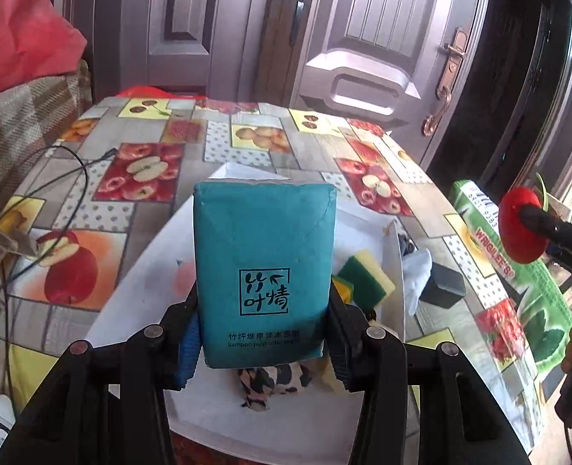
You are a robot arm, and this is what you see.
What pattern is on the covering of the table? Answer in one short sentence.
It has a patchwork of squares showing fruit and dots.
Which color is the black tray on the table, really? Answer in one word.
White
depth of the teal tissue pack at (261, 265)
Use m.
Approximately 0.088 meters.
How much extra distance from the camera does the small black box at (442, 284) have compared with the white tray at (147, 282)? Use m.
The small black box at (442, 284) is farther by 0.057 meters.
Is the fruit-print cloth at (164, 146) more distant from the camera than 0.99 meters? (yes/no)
No
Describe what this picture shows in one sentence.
A black gripper holds a teal packet above a white tray of assorted items on a fruit-print tablecloth, while another gripper at the right holds a round red object.
